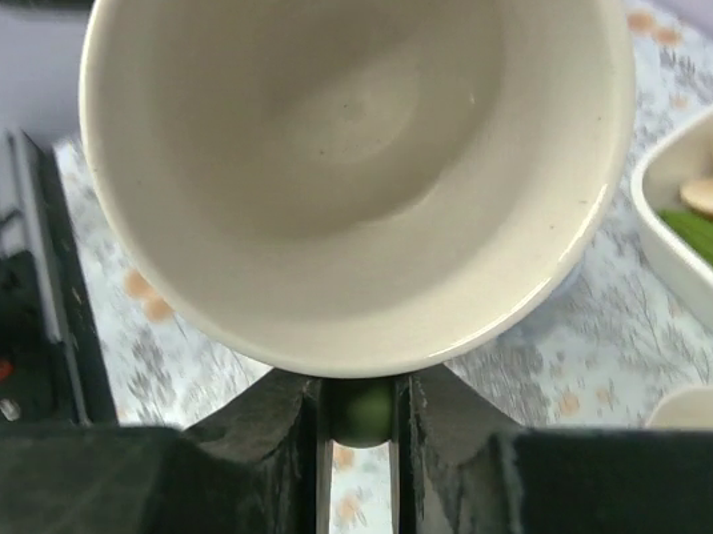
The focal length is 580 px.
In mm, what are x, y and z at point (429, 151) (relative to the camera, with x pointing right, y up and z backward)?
(16, 25, -123)

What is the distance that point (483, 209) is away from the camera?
10.9cm

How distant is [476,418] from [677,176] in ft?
1.55

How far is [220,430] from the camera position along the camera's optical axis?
0.07 m

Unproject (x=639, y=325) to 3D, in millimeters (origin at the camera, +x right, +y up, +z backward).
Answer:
(224, -46, -453)

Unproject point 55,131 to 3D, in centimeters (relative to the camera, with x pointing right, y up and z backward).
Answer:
(-39.7, 17.9, -75.7)

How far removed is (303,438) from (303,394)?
0.064 feet

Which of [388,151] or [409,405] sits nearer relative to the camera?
[409,405]

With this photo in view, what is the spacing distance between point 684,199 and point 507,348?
191 mm

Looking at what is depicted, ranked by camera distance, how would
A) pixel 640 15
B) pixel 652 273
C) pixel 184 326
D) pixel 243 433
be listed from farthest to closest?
1. pixel 640 15
2. pixel 184 326
3. pixel 652 273
4. pixel 243 433

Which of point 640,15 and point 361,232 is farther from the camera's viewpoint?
point 640,15

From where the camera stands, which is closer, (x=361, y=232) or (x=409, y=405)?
(x=409, y=405)

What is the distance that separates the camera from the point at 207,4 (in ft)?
0.31

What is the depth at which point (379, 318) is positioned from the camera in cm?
10.1

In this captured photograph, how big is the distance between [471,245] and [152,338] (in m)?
0.47

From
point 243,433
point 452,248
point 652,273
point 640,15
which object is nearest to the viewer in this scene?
point 243,433

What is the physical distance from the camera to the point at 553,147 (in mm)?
96

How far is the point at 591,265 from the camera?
0.49 meters

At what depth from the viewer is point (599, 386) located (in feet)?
1.42

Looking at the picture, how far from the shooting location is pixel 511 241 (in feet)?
0.33

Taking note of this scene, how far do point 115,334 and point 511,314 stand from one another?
511 mm

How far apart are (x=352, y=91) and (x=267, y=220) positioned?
3.4cm

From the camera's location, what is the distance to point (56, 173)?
68.9cm
